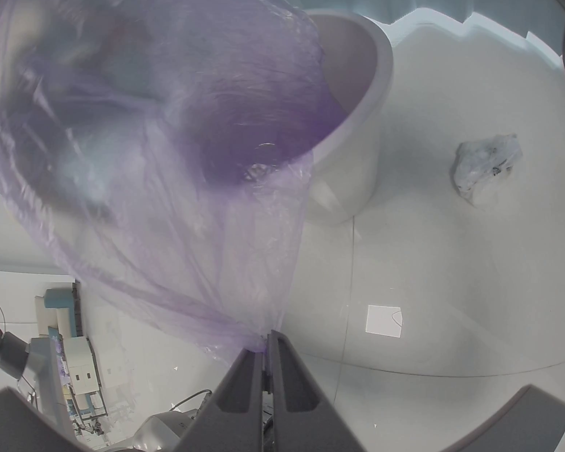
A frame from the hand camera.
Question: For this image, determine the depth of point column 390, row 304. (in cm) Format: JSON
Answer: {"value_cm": 25.7}

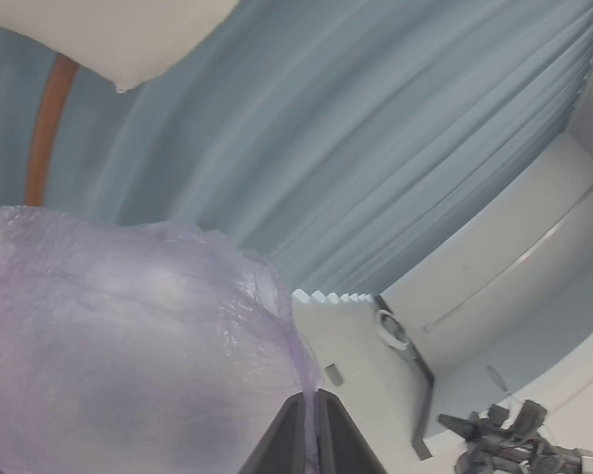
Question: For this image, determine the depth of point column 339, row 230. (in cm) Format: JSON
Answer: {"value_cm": 99.5}

